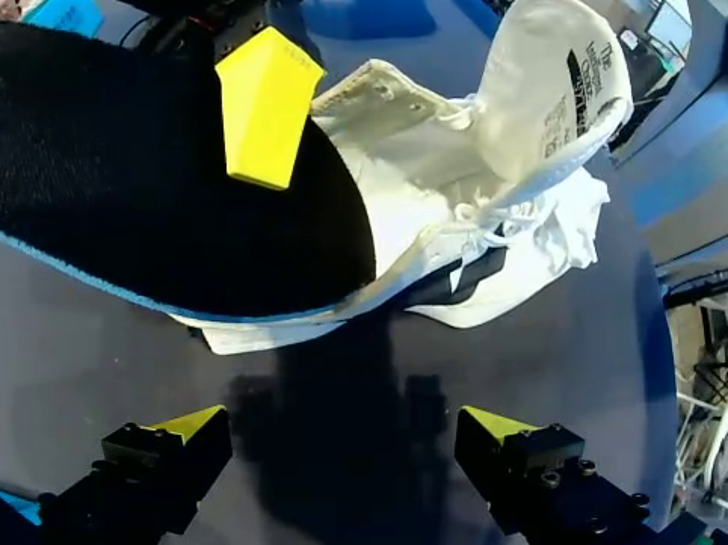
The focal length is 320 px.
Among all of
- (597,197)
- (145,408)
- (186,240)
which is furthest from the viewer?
(145,408)

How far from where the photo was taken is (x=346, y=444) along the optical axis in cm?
17.3

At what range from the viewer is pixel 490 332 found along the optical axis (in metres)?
0.200

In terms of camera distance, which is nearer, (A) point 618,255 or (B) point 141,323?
(B) point 141,323

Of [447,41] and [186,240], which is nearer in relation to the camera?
[186,240]

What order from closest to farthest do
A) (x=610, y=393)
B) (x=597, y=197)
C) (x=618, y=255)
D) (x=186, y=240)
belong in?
1. (x=186, y=240)
2. (x=597, y=197)
3. (x=610, y=393)
4. (x=618, y=255)

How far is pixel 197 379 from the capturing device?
175mm

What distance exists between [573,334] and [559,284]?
40 mm

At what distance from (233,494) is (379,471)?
9.7cm

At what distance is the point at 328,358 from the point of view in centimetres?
18.7

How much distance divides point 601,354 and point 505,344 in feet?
0.335

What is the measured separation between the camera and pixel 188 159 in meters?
0.066

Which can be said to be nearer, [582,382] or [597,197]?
[597,197]

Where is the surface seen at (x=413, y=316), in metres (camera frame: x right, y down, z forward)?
(0.031, 0.027, 0.198)

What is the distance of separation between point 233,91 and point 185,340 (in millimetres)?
169

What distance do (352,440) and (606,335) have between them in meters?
0.220

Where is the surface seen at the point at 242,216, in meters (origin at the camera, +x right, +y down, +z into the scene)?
(-0.032, -0.015, 0.079)

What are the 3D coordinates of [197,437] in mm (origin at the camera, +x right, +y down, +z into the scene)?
(-46, 45, 71)

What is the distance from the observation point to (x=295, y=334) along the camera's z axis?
17.3 cm

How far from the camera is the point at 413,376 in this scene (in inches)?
7.42

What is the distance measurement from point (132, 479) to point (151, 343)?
0.161 metres

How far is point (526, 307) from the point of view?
0.681 ft

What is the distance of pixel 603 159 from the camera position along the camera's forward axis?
0.264 m
